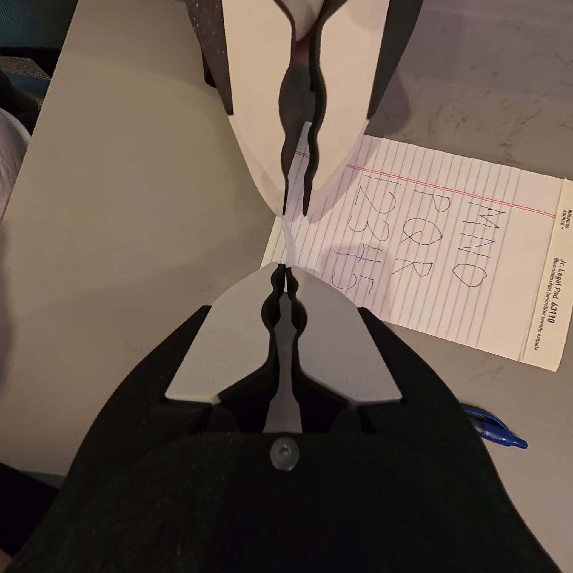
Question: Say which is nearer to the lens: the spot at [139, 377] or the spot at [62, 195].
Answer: spot at [139, 377]

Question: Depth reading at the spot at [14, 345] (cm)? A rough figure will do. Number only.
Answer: 19

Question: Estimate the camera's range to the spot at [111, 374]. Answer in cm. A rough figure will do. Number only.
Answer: 18

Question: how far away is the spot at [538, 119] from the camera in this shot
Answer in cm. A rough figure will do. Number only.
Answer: 17

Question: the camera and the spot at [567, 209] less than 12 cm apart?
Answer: no

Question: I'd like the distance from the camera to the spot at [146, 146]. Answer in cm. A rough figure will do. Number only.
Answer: 19

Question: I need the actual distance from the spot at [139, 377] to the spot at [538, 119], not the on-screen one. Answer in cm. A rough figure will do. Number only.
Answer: 29

